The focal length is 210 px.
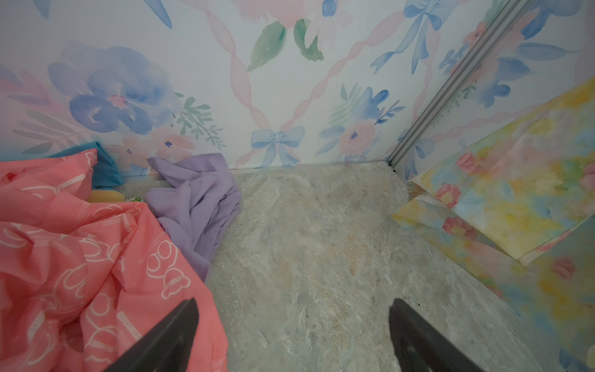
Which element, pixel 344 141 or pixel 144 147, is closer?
pixel 144 147

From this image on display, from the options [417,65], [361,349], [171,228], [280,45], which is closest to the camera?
[171,228]

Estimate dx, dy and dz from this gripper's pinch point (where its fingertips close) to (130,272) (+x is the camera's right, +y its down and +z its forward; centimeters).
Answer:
(-18.9, 3.8, 14.9)

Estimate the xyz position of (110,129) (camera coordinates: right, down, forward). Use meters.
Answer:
(-0.312, -0.099, 0.357)

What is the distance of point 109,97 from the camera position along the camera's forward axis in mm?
326

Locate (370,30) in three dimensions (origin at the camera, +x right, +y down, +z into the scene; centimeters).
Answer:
(15.8, -30.4, 42.2)

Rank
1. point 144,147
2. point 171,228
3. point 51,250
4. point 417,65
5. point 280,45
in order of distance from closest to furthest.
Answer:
point 51,250 → point 171,228 → point 280,45 → point 144,147 → point 417,65

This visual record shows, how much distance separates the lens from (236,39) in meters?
0.34

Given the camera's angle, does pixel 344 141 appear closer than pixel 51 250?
No

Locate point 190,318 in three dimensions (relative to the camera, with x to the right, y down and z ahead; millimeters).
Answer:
(-42, 49, 85)

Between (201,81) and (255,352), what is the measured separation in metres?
0.41

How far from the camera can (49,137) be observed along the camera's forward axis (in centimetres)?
33.0

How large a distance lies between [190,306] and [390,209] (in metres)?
0.61

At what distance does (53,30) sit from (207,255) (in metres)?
0.33

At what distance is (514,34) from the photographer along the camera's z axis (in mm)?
515

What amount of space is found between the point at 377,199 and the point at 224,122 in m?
0.46

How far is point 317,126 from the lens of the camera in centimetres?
54.7

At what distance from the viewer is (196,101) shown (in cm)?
38.4

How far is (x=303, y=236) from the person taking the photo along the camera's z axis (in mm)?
448

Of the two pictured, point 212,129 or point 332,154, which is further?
point 332,154

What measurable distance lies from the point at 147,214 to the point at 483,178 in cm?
51.5

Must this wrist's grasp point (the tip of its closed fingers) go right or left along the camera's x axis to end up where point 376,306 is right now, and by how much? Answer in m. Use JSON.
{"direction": "right", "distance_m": 0.162}

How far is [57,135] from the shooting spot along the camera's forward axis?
33.3cm

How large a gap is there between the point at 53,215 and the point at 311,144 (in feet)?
1.64

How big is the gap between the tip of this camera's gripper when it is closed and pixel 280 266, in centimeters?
30.9

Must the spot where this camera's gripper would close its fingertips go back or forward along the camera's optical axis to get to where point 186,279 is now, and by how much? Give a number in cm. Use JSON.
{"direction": "forward", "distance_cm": 13.3}

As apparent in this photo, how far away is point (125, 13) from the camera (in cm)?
27.1
